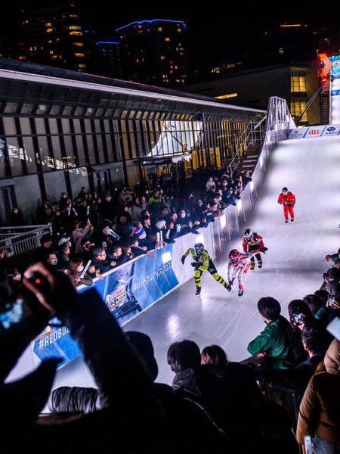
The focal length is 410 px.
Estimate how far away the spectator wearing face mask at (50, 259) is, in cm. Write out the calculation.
Edges: (52, 250), (52, 268)
Actual span ≈ 32.6 cm
Span in the image = 268 - 250 = 18 px
Distance = focal length · actual span / span in the image = 410 · 32.6 / 18 = 742.6 cm
